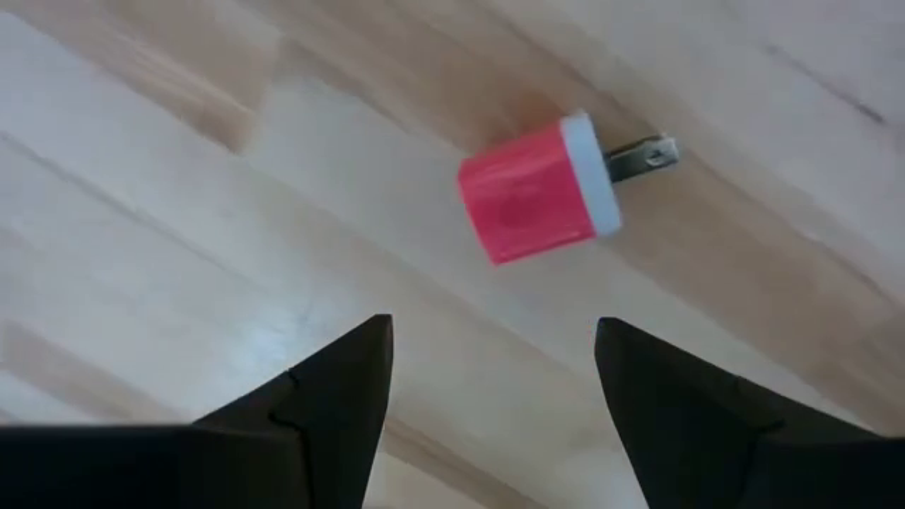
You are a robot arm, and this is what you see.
TCP centering move for the pink-and-white plug = right: 0.01 metres, up: 0.03 metres
